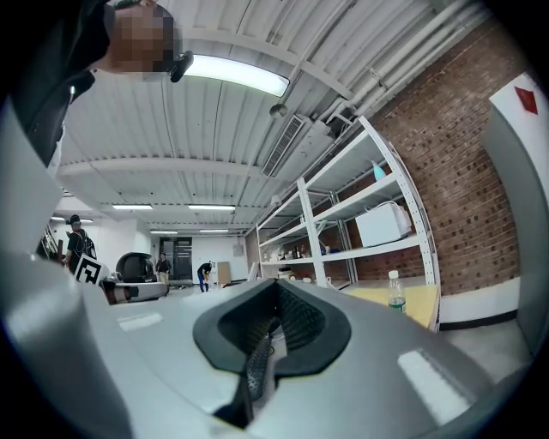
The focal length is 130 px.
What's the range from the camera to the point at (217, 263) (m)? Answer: 5.65 m.
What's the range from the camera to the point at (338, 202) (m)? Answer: 1.73 m.
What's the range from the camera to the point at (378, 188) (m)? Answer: 0.75 m.
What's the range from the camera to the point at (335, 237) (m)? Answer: 1.84 m.
